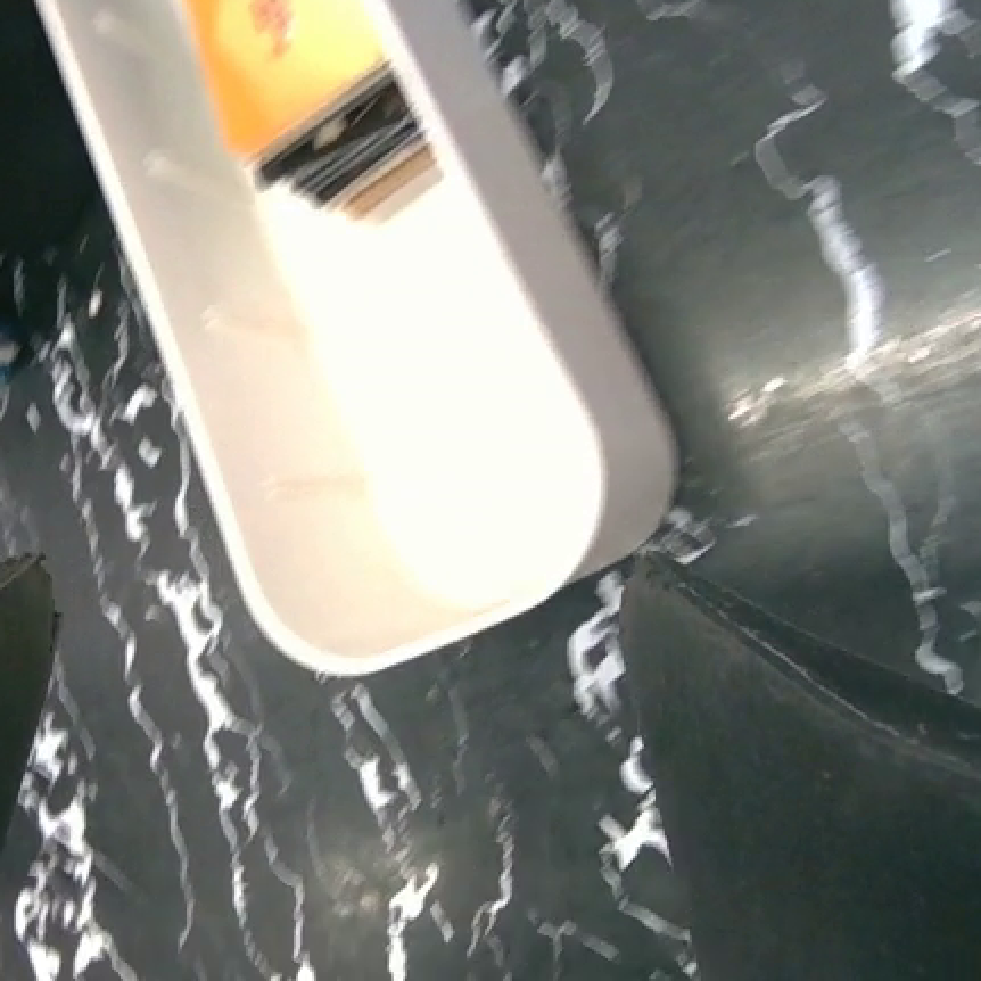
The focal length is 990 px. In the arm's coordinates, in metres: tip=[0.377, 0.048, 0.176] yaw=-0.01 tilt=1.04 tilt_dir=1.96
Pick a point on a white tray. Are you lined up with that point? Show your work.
White tray: at (422, 410)
Where the gripper would land if lowered straight down: (648, 528)
Offset right in the image: about -0.072 m
Offset up in the image: about 0.038 m
Image right, in the arm's axes = (cos(yaw), sin(yaw)) = (cos(-0.01), sin(-0.01)) = (1.000, -0.010)
Image up, in the arm's axes = (-sin(yaw), cos(yaw)) = (0.010, 1.000)
Move = offset right * image right + offset up * image up = -0.072 * (1.000, -0.010) + 0.038 * (0.010, 1.000) = (-0.072, 0.039) m
New position = tip + move = (0.377, 0.048) + (-0.072, 0.039) = (0.305, 0.087) m
Length of the move = sqrt((-0.072)^2 + 0.039^2) = 0.082 m
Lined up (within 0.02 m)? 0.082 >= 0.02, so no
